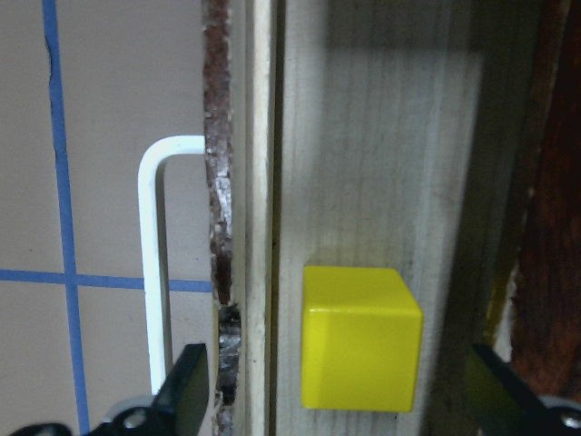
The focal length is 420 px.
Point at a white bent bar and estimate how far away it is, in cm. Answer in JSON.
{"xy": [174, 145], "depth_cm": 16.5}
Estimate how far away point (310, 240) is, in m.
0.21
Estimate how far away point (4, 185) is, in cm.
33.9
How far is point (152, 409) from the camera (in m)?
0.10
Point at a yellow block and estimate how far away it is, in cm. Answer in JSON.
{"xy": [361, 313], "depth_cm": 17.1}
